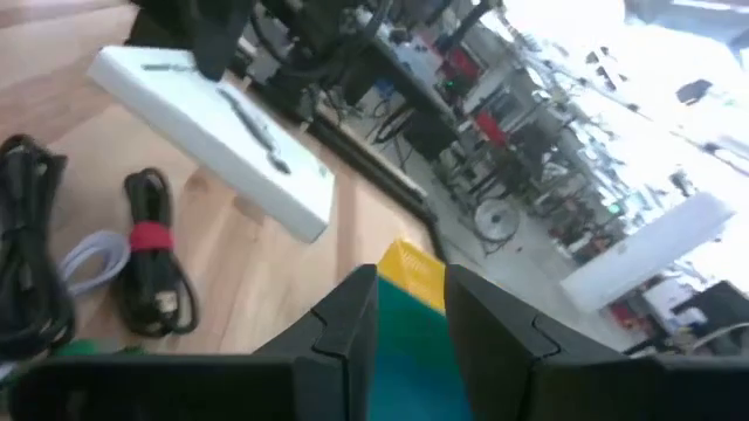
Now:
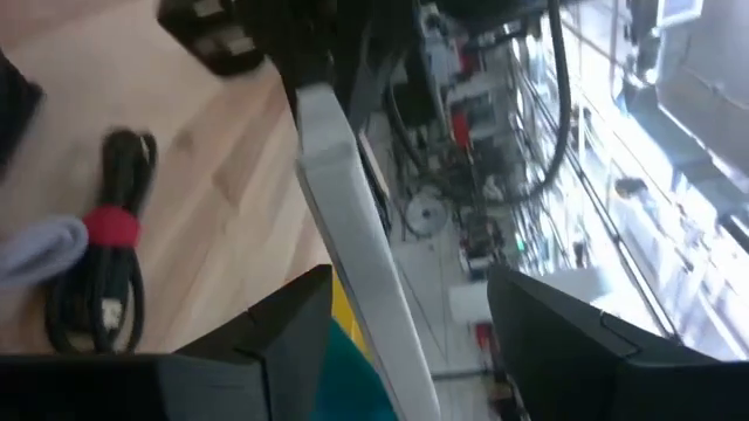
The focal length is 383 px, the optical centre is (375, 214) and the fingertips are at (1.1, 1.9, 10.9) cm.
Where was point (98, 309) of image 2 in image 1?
[156, 300]
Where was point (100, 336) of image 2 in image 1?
[164, 317]
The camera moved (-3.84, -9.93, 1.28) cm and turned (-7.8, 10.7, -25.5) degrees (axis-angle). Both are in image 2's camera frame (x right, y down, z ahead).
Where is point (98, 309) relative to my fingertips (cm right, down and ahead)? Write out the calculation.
In image 1: (156, 300)
Lens distortion: small
Without the rotation = (156, 300) rotated by (7.8, -10.7, 25.5) degrees = (45, 123)
Parallax in y = 123 - 309 = -186 px
Pixels from centre = 123 - 214 = -91 px
Depth = (focal length * move down - pixels from centre * move ahead) / parallax = (383 * (-9.93) - (-91) * 1.28) / (-186) = (-3803.19 - (-116.48)) / (-186) = -3686.71 / (-186) = 19.8 cm
Right of the camera: about -14.5 cm
Down from the camera: about 5.0 cm
From the fingertips = (right, down, depth) - fingertips = (-14.5, 5.0, 19.8) - (1.1, 1.9, 10.9) = (-15.6, 3.1, 8.9) cm
If I closed now, would that point be between the fingertips? no
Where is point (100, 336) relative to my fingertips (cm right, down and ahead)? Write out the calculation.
In image 1: (164, 317)
Lens distortion: small
Without the rotation = (164, 317) rotated by (7.8, -10.7, 25.5) degrees = (47, 145)
Parallax in y = 145 - 336 = -191 px
Pixels from centre = 145 - 214 = -69 px
Depth = (focal length * move down - pixels from centre * move ahead) / parallax = (383 * (-9.93) - (-69) * 1.28) / (-191) = (-3803.19 - (-88.32)) / (-191) = -3714.87 / (-191) = 19.4 cm
Right of the camera: about -14.2 cm
Down from the camera: about 6.3 cm
From the fingertips = (right, down, depth) - fingertips = (-14.2, 6.3, 19.4) - (1.1, 1.9, 10.9) = (-15.3, 4.4, 8.5) cm
If I closed now, would that point be between the fingertips? no
